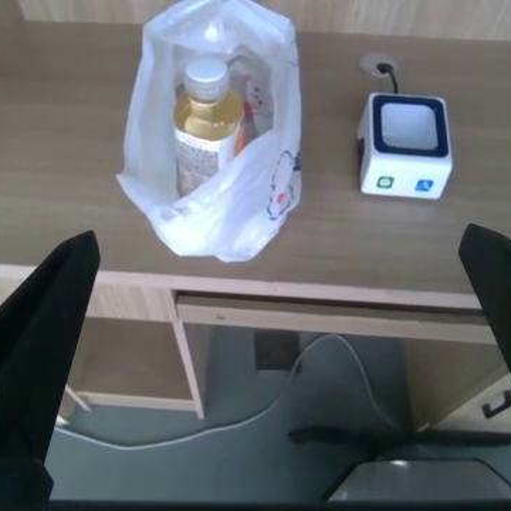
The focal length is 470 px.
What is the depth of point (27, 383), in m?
0.092
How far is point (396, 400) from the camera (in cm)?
112.5
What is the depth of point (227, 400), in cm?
113.3
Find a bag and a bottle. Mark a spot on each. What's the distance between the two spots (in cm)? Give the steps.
Bag: at (220, 222), depth ~ 42.0 cm
Bottle: at (210, 104), depth ~ 42.0 cm
Offset in the image plane ~ 10.6 cm
Depth offset = 42.0 - 42.0 = 0.0 cm
Total distance = sqrt(offset in the image plane**2 + depth offset**2) = sqrt(10.6**2 + 0.0**2) = 10.6 cm
